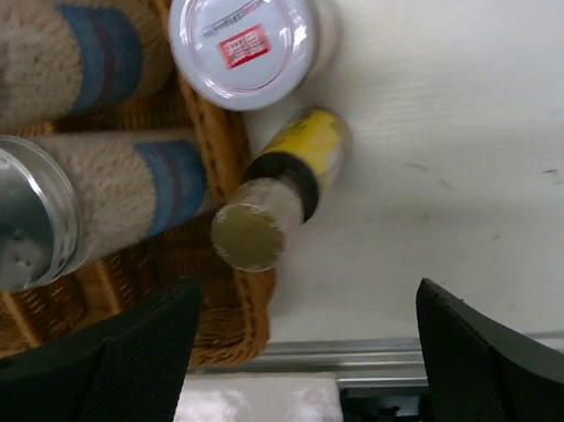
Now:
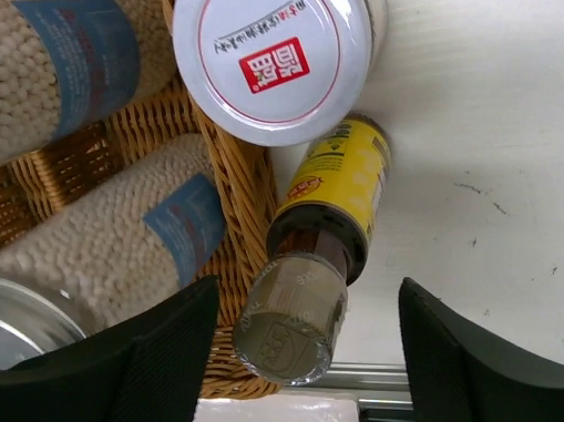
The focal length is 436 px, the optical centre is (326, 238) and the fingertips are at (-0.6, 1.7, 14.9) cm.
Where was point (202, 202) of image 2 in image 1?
[184, 156]
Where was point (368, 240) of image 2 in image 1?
[322, 182]
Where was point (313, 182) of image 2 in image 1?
[278, 141]
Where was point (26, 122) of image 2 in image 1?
[57, 86]
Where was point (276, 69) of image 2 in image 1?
[244, 49]
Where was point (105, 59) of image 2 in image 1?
[116, 51]
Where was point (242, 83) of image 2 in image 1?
[220, 61]
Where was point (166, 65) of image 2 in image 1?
[163, 69]
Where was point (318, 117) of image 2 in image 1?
[277, 85]
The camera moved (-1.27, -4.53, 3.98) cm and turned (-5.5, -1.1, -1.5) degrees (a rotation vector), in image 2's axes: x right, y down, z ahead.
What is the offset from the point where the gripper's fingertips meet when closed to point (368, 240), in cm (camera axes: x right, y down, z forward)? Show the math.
Match in image 1: (322, 182)
Lens distortion: small
With the camera's turn undone = (322, 182) rotated by (5.5, 1.1, 1.5) degrees = (332, 139)
Shift in y = 139 - 240 = -101 px
Pixels from centre = 139 - 238 = -99 px
Depth = (focal length * move down - pixels from centre * move ahead) / shift = (436 * (-4.53) - (-99) * 3.98) / (-101) = (-1975.08 - (-394.02)) / (-101) = -1581.06 / (-101) = 15.7 cm
Right of the camera = (x - centre x) * depth / focal length = (368 - 326) * 15.7 / 436 = 1.5 cm
Down from the camera = (y - centre y) * depth / focal length = (240 - 238) * 15.7 / 436 = 0.1 cm
From the fingertips = (right, down, depth) - fingertips = (1.5, 0.1, 15.7) - (-0.6, 1.7, 14.9) = (2.1, -1.6, 0.8) cm
Between the fingers? no
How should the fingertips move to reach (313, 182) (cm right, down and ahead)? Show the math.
Match in image 1: (278, 141)
Lens distortion: small
With the camera's turn undone = (278, 141) rotated by (5.5, 1.1, 1.5) degrees = (288, 95)
Shift in y = 95 - 182 = -87 px
Pixels from centre = 95 - 238 = -143 px
Depth = (focal length * move down - pixels from centre * move ahead) / shift = (436 * (-4.53) - (-143) * 3.98) / (-87) = (-1975.08 - (-569.14)) / (-87) = -1405.94 / (-87) = 16.2 cm
Right of the camera = (x - centre x) * depth / focal length = (313 - 326) * 16.2 / 436 = -0.5 cm
Down from the camera = (y - centre y) * depth / focal length = (182 - 238) * 16.2 / 436 = -2.1 cm
From the fingertips = (right, down, depth) - fingertips = (-0.5, -2.1, 16.2) - (-0.6, 1.7, 14.9) = (0.1, -3.8, 1.3) cm
Between the fingers? no
